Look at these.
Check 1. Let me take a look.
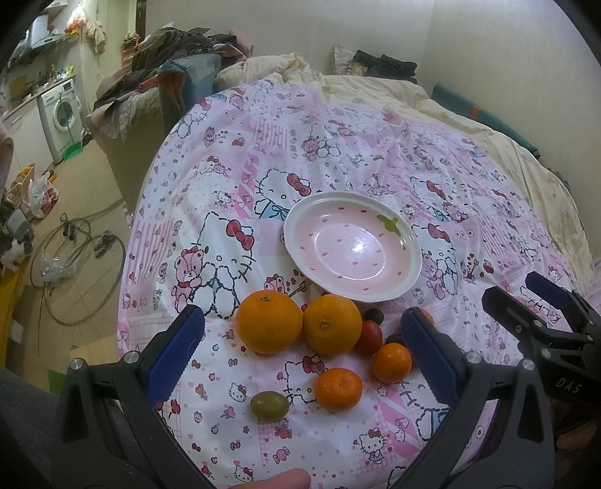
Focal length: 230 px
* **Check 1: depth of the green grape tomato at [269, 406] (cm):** 15.2
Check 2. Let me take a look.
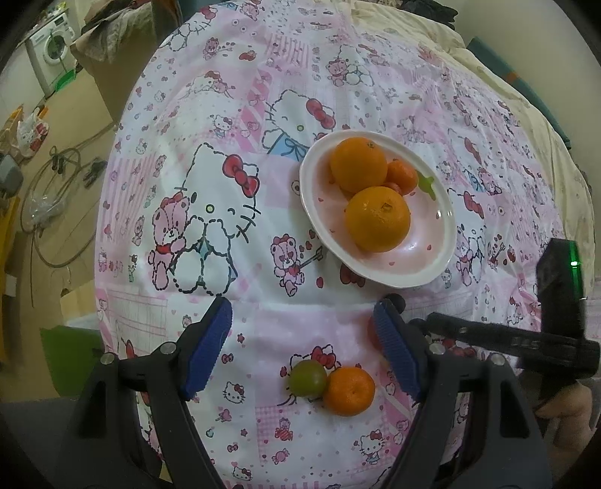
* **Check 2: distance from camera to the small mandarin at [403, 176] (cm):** 24.3
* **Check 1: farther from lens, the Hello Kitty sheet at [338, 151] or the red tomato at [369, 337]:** Hello Kitty sheet
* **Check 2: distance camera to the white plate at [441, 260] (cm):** 22.2
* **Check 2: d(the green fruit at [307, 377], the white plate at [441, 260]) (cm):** 18.4
